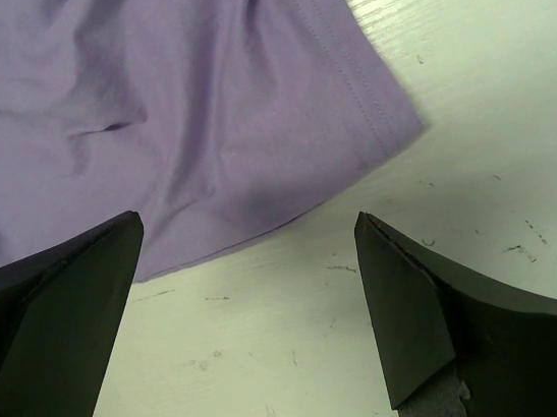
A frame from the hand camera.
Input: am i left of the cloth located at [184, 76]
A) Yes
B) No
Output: B
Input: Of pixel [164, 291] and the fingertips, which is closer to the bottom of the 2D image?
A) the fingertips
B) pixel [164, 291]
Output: B
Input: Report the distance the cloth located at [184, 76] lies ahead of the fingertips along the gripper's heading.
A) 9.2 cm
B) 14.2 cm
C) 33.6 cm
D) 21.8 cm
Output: A
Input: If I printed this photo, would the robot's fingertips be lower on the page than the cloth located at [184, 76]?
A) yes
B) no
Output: A
